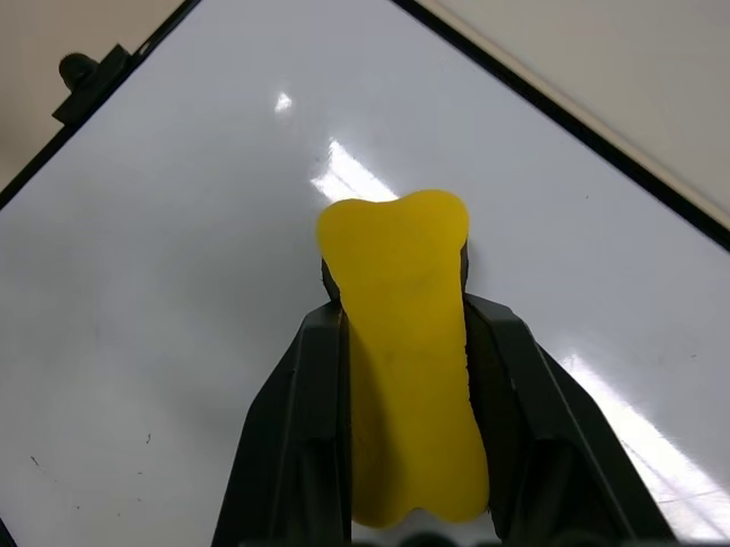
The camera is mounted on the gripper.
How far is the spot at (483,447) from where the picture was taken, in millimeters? 80
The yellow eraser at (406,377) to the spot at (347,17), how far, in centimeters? 10.5
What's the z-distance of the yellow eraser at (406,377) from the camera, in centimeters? 8.2
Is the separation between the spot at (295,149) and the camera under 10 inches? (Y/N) Y
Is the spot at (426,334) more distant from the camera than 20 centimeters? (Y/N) N
